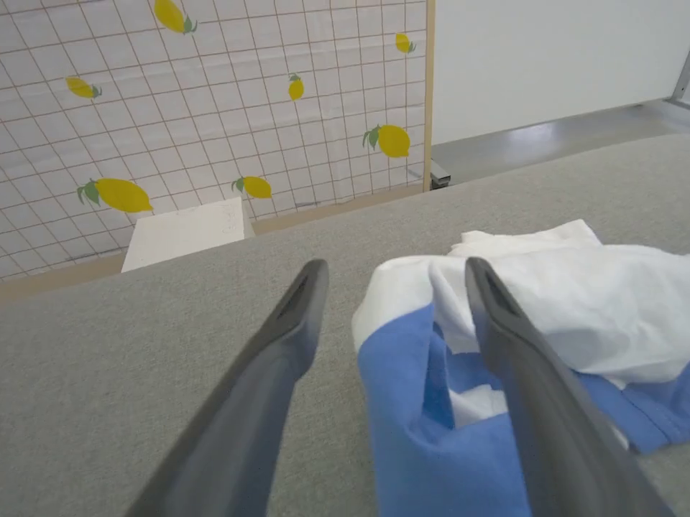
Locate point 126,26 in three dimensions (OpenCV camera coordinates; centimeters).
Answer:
(-35.4, -37.7, 57.9)

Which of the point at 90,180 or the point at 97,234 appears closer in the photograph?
the point at 90,180

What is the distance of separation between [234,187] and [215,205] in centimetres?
5.9

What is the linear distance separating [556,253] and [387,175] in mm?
736

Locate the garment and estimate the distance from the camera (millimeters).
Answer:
(608, 301), 160 millimeters

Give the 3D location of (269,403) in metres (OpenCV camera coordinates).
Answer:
(-0.015, 0.029, 0.072)

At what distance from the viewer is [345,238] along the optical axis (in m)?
0.318

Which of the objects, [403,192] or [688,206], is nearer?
[688,206]

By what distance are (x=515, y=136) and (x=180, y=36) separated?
1070 mm

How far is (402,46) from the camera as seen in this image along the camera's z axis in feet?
2.284

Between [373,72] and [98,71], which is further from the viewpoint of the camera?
[373,72]

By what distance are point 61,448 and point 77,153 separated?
2.150 ft

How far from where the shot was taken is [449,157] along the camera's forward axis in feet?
3.691

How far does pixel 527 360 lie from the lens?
0.069 metres

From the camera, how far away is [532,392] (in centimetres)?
6.4

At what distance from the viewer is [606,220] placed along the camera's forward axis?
29.0 cm

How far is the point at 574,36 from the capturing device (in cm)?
93.3

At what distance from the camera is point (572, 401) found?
0.194 ft
